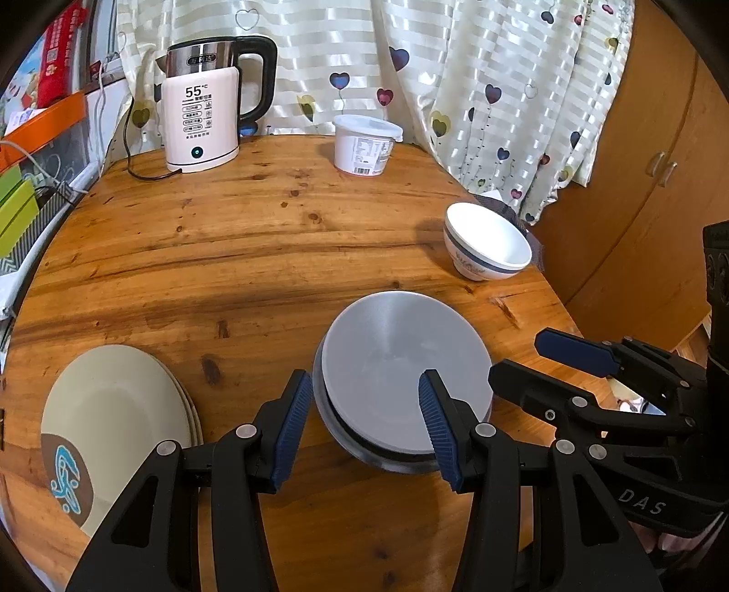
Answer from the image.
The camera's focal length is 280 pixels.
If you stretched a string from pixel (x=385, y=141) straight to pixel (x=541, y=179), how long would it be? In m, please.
0.717
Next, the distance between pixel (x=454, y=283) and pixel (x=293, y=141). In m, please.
0.453
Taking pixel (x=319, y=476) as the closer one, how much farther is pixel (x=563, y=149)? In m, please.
0.466
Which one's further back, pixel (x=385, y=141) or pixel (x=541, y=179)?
pixel (x=541, y=179)
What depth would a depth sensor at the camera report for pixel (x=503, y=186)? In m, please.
0.864
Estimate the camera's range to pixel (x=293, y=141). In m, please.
0.506
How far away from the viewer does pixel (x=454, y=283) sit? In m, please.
0.311
